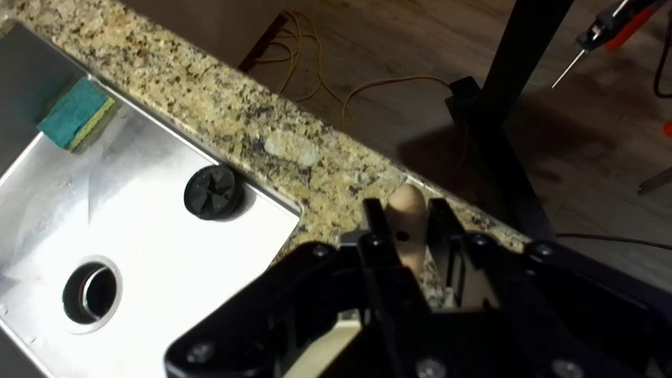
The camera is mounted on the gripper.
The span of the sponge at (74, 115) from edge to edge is 80 mm.
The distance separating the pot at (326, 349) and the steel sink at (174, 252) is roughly 351 mm.
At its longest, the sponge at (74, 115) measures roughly 114 mm.
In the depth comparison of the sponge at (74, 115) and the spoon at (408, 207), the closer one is the spoon.
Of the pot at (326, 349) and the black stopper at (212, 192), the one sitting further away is the black stopper.
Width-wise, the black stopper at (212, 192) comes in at 88 mm.
